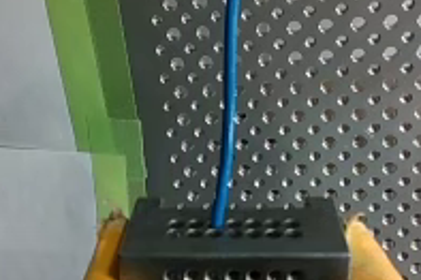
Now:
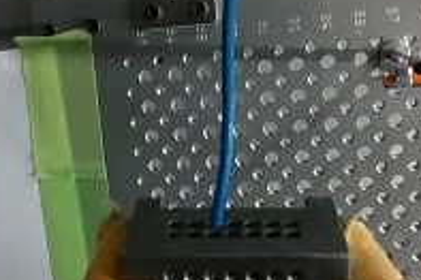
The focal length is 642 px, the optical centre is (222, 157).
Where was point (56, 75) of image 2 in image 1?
out of view
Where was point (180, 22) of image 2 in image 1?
out of view
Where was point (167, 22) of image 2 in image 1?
out of view
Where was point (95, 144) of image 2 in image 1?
out of view
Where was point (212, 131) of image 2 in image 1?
out of view
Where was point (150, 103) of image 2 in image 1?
out of view
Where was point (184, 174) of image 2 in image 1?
out of view
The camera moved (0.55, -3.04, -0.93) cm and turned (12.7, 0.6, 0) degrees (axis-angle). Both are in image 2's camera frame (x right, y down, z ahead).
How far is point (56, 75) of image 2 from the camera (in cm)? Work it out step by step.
In image 1: out of view, so can't triangulate
Estimated depth ≈ 43.3 cm
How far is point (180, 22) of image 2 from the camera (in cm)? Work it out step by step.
In image 1: out of view, so can't triangulate
Estimated depth ≈ 40.9 cm
